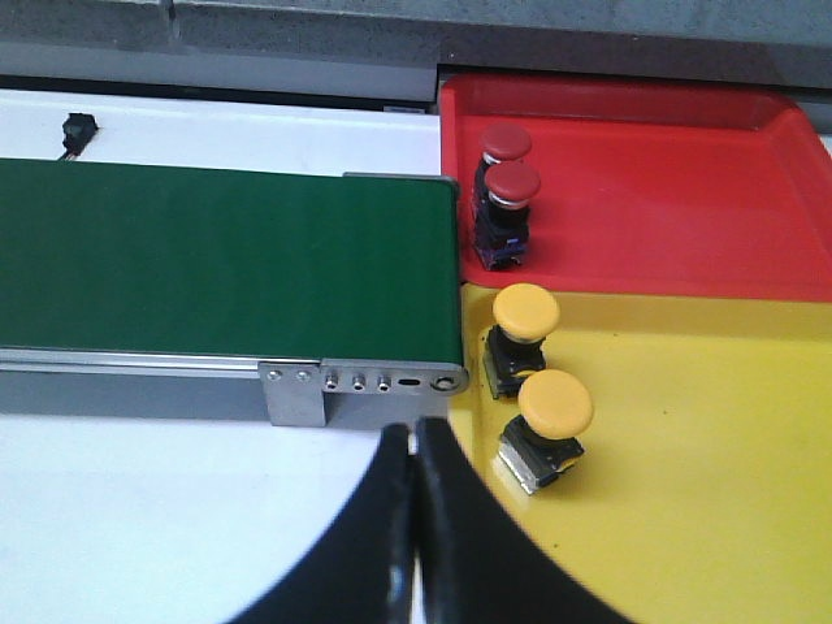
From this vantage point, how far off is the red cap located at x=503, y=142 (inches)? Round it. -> Approximately 18 inches.
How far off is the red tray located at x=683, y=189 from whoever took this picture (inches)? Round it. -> Close to 21 inches.
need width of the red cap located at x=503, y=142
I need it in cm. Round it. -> Something like 4 centimetres.
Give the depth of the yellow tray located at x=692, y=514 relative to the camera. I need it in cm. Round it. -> It's roughly 36 centimetres from the lens.
